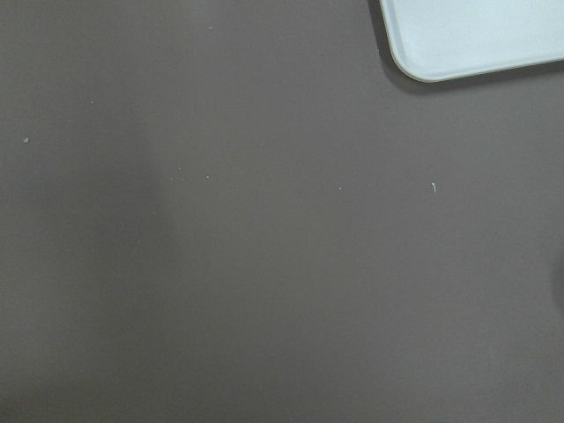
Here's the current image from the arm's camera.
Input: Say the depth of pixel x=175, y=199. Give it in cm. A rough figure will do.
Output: 35
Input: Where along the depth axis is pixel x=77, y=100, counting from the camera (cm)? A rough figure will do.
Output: 35
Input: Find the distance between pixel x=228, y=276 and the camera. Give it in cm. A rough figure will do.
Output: 34
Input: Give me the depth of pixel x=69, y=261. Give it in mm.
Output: 338
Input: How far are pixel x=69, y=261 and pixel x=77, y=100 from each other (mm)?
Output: 136
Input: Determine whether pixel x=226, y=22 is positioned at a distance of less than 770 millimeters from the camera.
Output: Yes
